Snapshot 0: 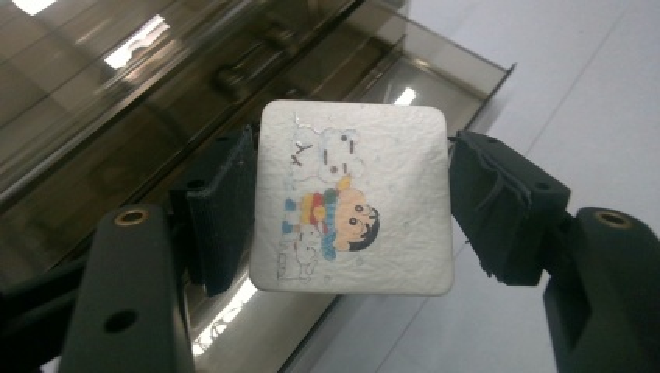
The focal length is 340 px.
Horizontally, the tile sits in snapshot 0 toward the right.
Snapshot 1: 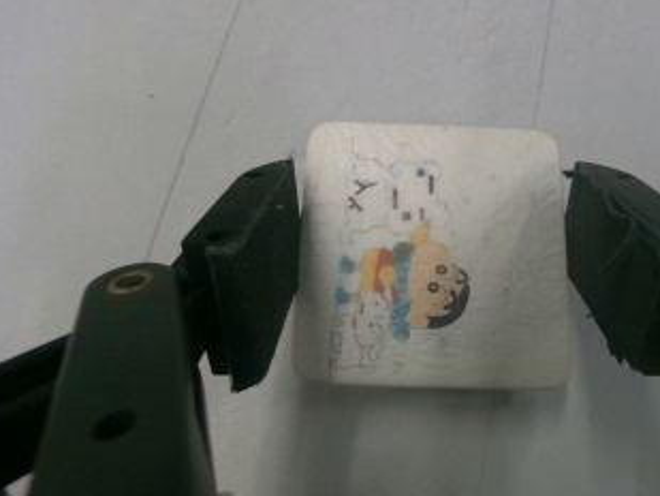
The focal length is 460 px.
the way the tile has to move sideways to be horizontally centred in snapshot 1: right.
